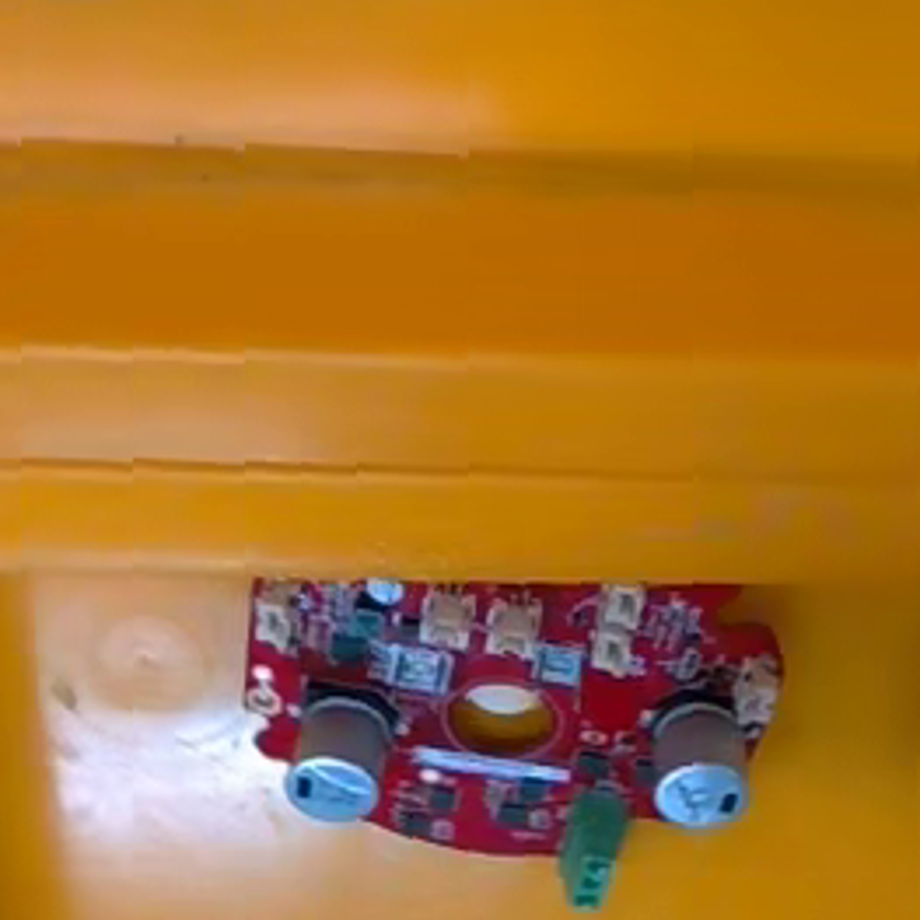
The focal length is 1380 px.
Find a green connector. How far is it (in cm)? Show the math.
Location: (585, 862)
Opposite edges: (574, 907), (606, 792)
Apparent size = sqrt((606 - 574)^2 + (907 - 792)^2) = 119 px
True size: about 2.1 cm
Depth = focal length * true size / apparent size = 1380 * 2.1 / 119 = 24.4 cm
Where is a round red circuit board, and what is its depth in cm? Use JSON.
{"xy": [599, 676], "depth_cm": 24.0}
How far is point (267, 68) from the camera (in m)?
0.203
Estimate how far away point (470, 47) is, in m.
0.202
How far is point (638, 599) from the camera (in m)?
0.220
